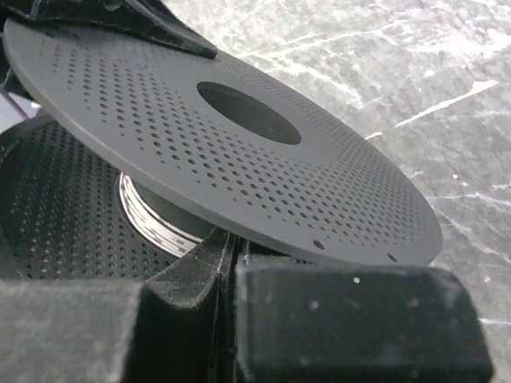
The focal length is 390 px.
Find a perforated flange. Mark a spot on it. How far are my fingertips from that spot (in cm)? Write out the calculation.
Where the fingertips would meet: at (244, 217), depth ~ 14.9 cm
Perforated flange: at (206, 130), depth ~ 13.0 cm
Ahead = object depth - fingertip depth = 13.0 - 14.9 = -1.9 cm
Right of the fingertips ~ -1.2 cm
Down from the fingertips ~ -3.2 cm
Distance = sqrt(ahead**2 + right**2 + down**2) = sqrt((-1.9)**2 + (-1.2)**2 + (-3.2)**2) = 3.9 cm
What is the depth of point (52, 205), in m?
0.16
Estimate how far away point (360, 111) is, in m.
0.41
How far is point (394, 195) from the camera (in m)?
0.17
